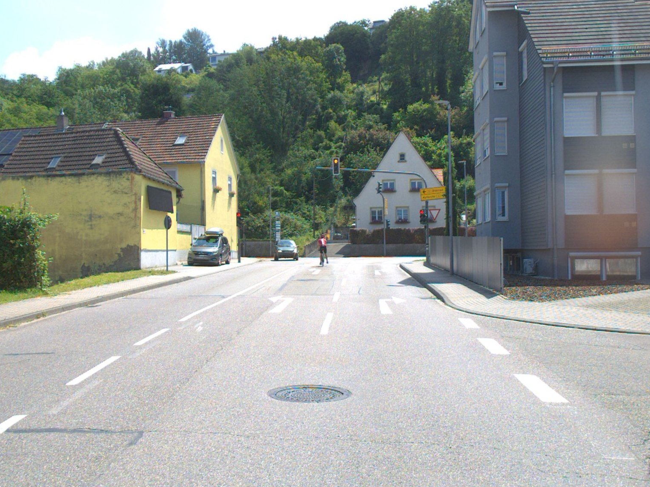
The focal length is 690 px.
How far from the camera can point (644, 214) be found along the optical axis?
80.0ft

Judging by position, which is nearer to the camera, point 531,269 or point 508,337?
point 508,337

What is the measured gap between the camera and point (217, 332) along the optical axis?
463 inches

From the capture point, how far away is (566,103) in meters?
24.2

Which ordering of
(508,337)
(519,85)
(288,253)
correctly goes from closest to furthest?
(508,337), (519,85), (288,253)

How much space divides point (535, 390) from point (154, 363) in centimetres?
462

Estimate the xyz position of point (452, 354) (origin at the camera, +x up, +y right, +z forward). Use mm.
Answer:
(-1448, 1746, 9501)

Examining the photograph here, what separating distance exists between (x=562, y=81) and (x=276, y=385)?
20.7m

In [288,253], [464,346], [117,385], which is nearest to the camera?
[117,385]

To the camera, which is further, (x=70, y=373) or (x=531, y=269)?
(x=531, y=269)

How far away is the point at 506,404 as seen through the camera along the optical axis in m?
6.56

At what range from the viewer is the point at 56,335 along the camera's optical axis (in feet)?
38.5

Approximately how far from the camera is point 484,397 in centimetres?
676

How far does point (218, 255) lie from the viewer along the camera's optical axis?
1513 inches

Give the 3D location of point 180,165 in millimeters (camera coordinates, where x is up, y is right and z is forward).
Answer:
(4799, -9323, 44301)

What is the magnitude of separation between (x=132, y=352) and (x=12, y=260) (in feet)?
33.0

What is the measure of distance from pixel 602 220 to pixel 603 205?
1.68ft

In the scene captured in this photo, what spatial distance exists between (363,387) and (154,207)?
28446 millimetres

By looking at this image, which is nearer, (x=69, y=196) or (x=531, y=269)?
(x=531, y=269)

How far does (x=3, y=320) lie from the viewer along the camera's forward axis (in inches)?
518

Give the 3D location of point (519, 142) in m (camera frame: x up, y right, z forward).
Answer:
(4.04, 8.13, 29.07)

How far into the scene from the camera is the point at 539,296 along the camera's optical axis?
17592 millimetres

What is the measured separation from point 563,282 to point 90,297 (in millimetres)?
13491
